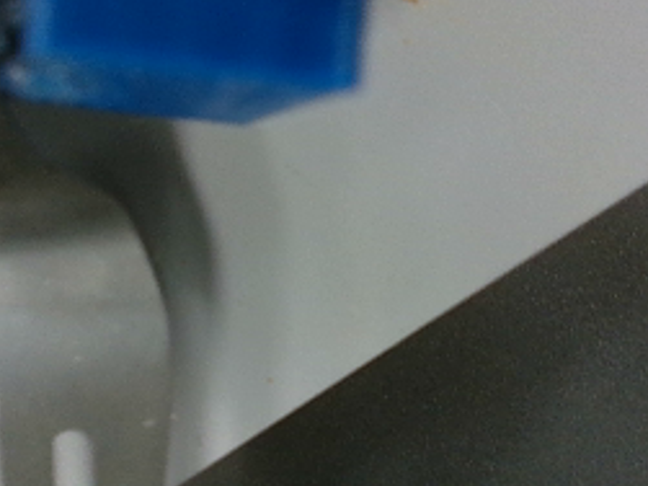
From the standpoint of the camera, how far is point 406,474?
0.29 meters

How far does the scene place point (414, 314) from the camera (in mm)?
108

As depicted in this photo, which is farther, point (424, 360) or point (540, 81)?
point (424, 360)

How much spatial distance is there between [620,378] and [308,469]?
12.5 centimetres

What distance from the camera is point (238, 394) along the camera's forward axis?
11.2cm

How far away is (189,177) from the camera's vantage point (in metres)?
0.09

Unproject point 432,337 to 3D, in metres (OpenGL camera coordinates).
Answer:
(0.045, -0.039, -0.329)

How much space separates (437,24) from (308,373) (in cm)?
5.1

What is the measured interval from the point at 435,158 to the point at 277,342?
3.3cm

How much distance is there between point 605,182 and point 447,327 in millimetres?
232

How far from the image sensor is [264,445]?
340mm

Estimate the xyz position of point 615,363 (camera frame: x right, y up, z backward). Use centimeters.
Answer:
(10.0, -4.1, -27.5)

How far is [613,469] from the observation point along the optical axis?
24.9 cm

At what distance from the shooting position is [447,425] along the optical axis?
0.29 m

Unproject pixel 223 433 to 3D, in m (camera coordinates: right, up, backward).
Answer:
(-0.015, -0.028, -0.116)

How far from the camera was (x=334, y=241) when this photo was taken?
9.9 centimetres

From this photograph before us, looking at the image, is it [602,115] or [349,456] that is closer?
[602,115]

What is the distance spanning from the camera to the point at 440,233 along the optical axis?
101 millimetres

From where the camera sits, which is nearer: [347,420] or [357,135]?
[357,135]

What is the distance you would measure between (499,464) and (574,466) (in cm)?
2.6

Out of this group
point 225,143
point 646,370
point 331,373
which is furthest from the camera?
point 646,370

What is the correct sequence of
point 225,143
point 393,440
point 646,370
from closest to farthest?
point 225,143, point 646,370, point 393,440

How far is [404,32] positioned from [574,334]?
23.0 centimetres
